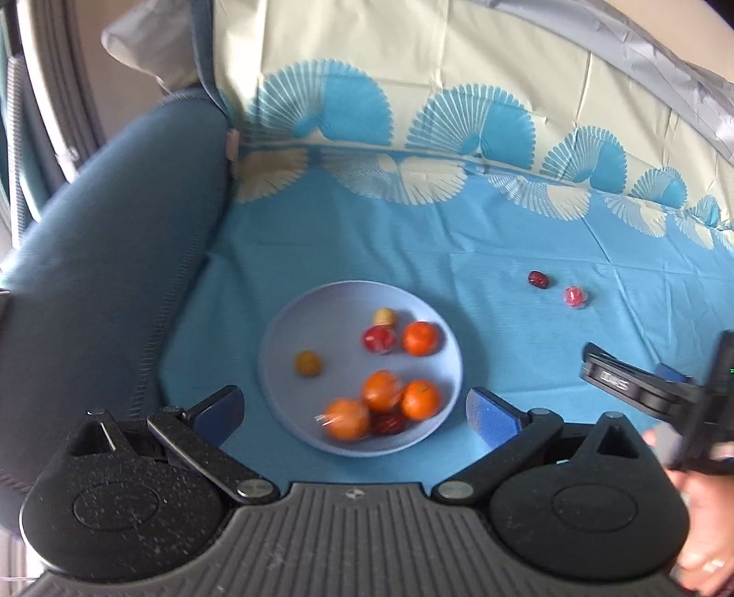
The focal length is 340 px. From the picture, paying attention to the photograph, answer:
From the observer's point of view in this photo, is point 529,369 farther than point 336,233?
No

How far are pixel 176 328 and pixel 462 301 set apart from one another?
13.56 inches

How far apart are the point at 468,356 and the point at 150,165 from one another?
446 millimetres

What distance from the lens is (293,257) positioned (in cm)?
44.2

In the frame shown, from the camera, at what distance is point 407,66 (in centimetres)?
47.8

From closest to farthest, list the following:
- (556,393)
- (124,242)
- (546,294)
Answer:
1. (124,242)
2. (556,393)
3. (546,294)

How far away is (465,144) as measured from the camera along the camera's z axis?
572 mm

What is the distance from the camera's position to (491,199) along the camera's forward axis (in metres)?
0.555

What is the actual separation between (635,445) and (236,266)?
43.9cm

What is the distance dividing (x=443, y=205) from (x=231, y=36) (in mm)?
482

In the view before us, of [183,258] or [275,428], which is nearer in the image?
[275,428]

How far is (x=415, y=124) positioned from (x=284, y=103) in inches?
9.28

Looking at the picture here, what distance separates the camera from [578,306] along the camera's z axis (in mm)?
404

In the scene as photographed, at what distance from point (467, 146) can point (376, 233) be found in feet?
0.933

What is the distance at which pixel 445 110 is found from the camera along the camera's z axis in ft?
1.742

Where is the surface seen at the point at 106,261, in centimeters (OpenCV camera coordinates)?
(-23.3, -4.1, 25.2)

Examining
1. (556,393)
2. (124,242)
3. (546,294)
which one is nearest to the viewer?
(124,242)

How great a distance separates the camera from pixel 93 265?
238 millimetres

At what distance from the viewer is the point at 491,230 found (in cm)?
50.4

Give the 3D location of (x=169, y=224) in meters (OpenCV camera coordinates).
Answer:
(-0.222, -0.096, 0.351)

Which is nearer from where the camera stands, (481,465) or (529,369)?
(481,465)

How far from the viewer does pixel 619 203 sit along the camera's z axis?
1.918ft

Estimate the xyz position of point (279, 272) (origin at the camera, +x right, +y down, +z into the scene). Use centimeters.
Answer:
(-9.9, -4.3, 42.4)
